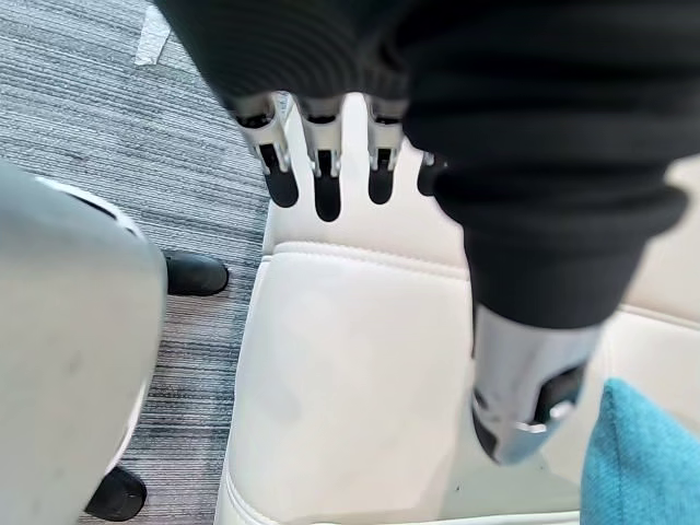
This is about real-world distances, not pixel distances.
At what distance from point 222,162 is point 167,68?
179 mm

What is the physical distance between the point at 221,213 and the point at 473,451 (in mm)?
525

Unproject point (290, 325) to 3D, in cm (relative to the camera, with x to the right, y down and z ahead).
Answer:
(-5.1, 4.0, 24.8)

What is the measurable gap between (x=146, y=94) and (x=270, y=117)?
1.984 ft

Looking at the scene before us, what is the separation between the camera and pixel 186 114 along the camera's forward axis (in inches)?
22.73

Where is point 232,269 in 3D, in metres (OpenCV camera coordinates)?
(-0.221, -0.004, 0.583)

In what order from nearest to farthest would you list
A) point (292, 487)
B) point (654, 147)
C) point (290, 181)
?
point (654, 147) < point (290, 181) < point (292, 487)

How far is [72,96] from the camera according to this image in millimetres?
532

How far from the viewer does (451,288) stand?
0.24 meters

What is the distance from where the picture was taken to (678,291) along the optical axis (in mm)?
328

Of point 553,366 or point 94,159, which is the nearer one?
point 553,366

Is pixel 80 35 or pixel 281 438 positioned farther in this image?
pixel 80 35

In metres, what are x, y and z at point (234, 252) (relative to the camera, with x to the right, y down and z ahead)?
(-0.219, -0.035, 0.586)

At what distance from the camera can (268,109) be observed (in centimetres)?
10.9

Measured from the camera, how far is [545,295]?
60 millimetres

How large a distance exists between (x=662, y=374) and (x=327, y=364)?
32.2 centimetres

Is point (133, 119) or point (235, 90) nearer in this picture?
point (235, 90)

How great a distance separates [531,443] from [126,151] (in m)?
0.67

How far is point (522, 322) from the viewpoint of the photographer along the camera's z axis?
65 millimetres

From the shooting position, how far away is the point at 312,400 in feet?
0.75

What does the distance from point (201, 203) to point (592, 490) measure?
610 millimetres

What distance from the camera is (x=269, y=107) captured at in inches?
4.29

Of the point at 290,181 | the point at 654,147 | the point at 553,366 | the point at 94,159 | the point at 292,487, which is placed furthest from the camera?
the point at 94,159
